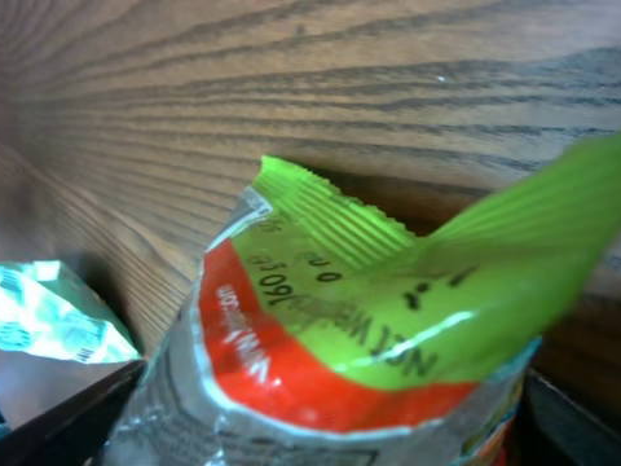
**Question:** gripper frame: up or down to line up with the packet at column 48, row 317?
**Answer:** down

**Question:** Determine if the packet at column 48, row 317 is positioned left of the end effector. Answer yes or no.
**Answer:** yes

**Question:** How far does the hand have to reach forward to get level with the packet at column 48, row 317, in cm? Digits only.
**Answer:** 11.8

